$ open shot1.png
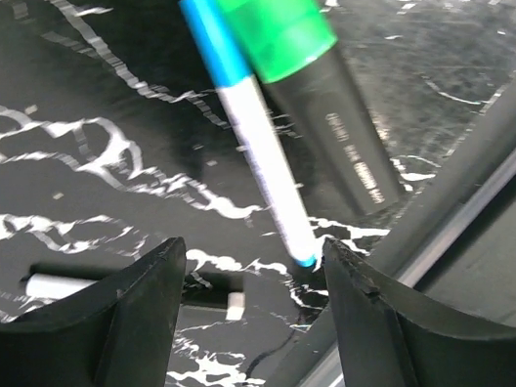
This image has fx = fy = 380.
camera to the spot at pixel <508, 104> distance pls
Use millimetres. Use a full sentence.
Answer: The spot at pixel <508, 104> lies at roughly 151 mm from the camera.
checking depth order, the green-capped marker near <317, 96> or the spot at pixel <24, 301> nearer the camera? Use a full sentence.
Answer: Weighing the green-capped marker near <317, 96> against the spot at pixel <24, 301> for camera distance, the nearer is the green-capped marker near <317, 96>.
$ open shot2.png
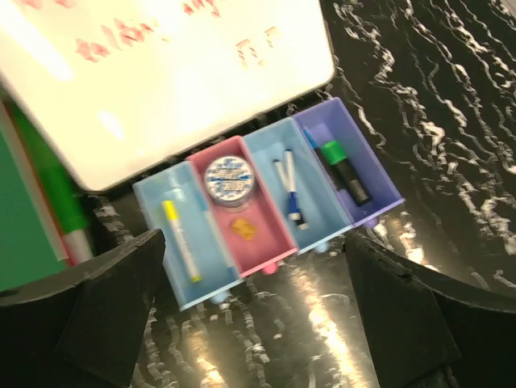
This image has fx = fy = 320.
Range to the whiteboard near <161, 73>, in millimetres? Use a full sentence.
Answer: The whiteboard near <161, 73> is at a depth of 410 mm.
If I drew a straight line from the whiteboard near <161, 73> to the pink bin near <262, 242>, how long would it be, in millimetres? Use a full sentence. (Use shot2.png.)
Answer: From the whiteboard near <161, 73> to the pink bin near <262, 242> it is 265 mm.
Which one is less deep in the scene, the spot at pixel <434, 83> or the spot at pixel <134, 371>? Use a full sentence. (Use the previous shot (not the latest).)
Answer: Looking at the spot at pixel <434, 83> and the spot at pixel <134, 371>, what sits nearer the lens is the spot at pixel <134, 371>.
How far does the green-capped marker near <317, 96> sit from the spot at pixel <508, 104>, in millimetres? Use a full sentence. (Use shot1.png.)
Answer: Taking depth into account, the spot at pixel <508, 104> and the green-capped marker near <317, 96> are 82 mm apart.
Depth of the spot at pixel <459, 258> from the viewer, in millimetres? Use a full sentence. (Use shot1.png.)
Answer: From where the picture was taken, the spot at pixel <459, 258> is about 195 mm away.
